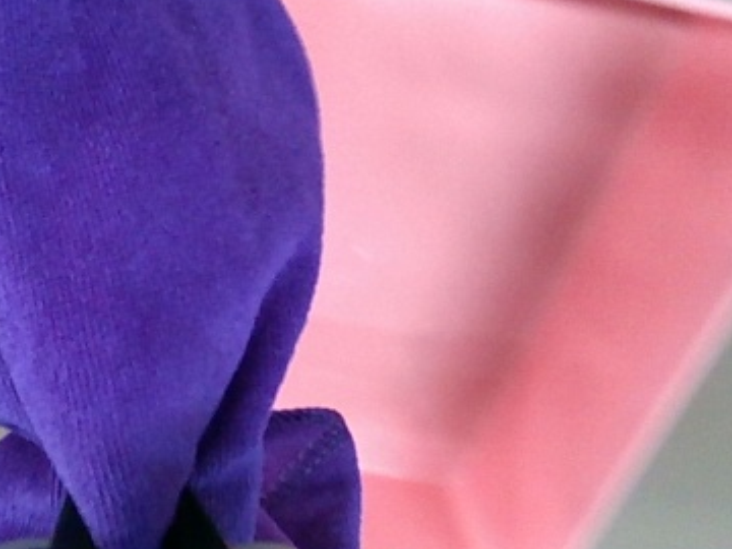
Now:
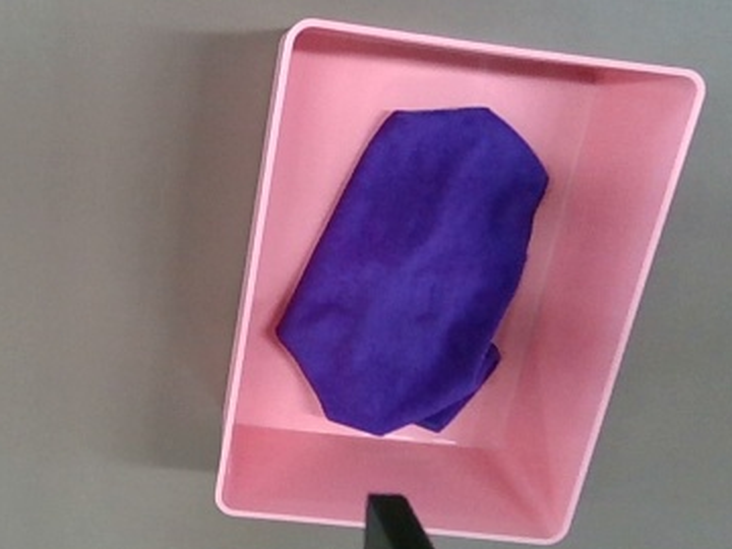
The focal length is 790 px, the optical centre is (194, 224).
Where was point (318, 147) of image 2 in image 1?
hidden
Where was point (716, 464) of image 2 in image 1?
[722, 520]
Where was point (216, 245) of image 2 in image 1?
hidden
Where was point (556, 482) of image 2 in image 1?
out of view
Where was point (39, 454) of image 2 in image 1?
out of view
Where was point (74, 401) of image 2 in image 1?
out of view
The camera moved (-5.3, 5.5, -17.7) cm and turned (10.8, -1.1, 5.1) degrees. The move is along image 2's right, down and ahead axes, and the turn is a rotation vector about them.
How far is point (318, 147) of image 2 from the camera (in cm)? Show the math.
Same point in image 1: hidden, so can't triangulate
Depth ≈ 55.4 cm
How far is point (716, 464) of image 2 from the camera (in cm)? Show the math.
Same point in image 1: (722, 520)
Lens distortion: too large to triangulate
Depth ≈ 63.1 cm
